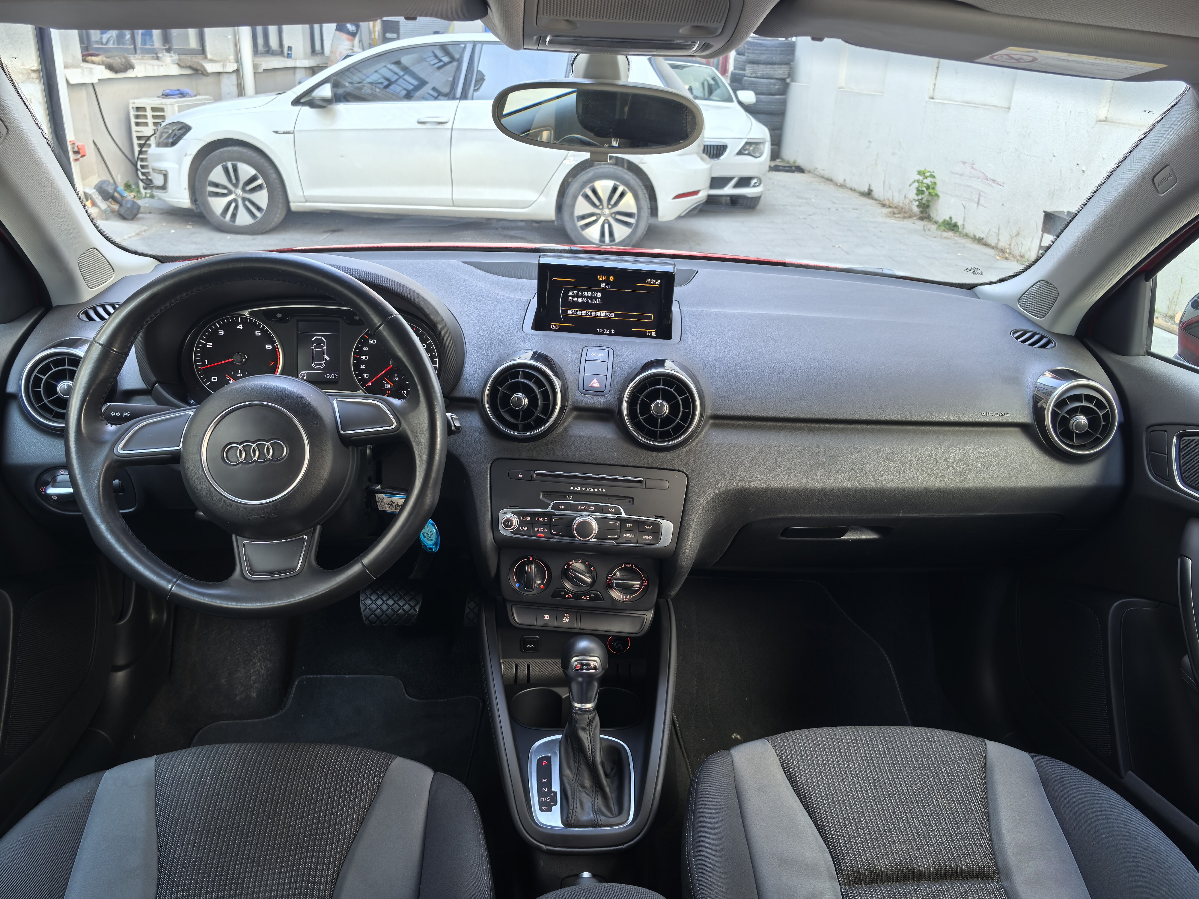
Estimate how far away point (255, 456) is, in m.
0.909
